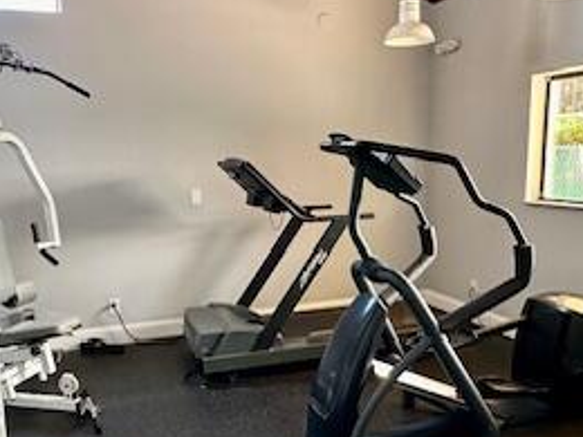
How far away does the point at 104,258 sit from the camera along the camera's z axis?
4270 millimetres

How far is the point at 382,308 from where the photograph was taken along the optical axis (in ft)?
8.21

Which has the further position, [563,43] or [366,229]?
[366,229]

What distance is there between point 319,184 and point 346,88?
802 mm

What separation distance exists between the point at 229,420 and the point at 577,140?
2736 millimetres

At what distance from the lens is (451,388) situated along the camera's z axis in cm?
305

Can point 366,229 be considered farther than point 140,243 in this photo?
Yes

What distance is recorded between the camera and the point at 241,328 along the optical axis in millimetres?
3747

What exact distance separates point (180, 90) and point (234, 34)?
589 millimetres

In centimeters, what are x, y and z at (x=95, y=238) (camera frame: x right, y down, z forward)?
(-140, 16, 423)

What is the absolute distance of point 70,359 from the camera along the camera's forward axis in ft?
13.1

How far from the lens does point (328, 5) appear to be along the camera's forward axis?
15.6 feet

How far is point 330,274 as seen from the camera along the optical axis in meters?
5.06

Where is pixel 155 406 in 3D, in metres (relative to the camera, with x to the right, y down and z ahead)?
(-0.75, 1.04, 3.22)

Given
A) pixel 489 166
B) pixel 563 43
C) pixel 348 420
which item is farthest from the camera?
pixel 489 166

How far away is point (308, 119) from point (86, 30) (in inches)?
68.8

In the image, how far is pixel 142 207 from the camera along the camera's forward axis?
435 cm

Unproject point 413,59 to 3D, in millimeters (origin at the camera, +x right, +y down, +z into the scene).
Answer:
(1002, -1297, 5041)

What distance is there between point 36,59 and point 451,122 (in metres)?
3.09

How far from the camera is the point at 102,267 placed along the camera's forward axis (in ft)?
14.0

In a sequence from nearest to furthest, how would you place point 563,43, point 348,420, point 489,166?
point 348,420 → point 563,43 → point 489,166

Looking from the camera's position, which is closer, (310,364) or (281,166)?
(310,364)

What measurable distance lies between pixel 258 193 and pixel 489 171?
1.78 metres
